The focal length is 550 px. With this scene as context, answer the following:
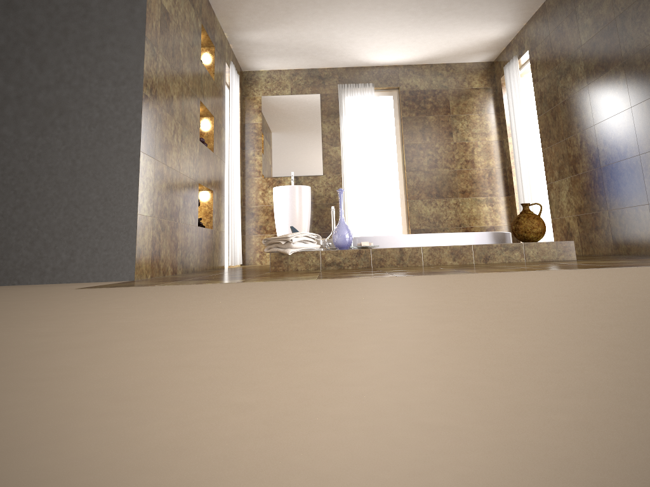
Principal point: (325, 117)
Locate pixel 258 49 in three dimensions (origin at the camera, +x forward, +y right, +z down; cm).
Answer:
(655, -79, -81)

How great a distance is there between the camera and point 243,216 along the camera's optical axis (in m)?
6.83

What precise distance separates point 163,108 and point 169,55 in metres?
0.43

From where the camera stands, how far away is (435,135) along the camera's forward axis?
23.1 feet

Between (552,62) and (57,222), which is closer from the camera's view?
(57,222)

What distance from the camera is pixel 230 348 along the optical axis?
0.64m

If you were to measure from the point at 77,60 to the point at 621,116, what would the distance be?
3.88 meters

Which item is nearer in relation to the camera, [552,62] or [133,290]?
[133,290]

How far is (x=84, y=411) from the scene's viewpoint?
394mm

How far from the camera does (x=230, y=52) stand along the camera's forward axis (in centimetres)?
635

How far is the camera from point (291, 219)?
6390 mm

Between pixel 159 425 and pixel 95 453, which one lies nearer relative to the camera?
pixel 95 453

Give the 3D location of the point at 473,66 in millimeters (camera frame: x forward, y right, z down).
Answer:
(7273, 1973, -671)

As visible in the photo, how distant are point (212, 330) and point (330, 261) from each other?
286cm

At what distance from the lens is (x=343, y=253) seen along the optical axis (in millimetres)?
3600

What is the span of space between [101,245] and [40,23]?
1.42 metres

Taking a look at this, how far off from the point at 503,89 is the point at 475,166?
1044mm

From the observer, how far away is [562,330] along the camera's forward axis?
0.68 metres

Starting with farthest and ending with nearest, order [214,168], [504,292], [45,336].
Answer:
[214,168], [504,292], [45,336]

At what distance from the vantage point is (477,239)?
12.6 feet

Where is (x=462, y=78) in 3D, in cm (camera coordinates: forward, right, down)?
(724, 181, -52)

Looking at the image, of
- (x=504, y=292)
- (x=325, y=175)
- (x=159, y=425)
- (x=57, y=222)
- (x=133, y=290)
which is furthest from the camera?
(x=325, y=175)

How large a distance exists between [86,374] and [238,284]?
168 centimetres
